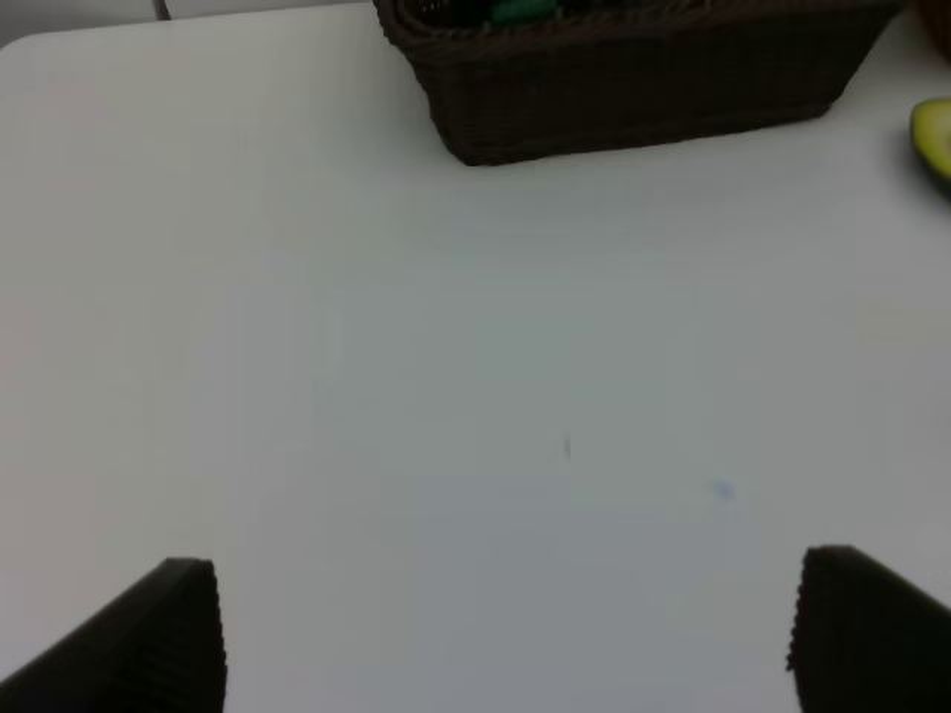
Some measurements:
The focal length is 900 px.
Q: What is the current distance between the fingertips and the dark basket at (624, 89)?
A: About 41.9 centimetres straight-line.
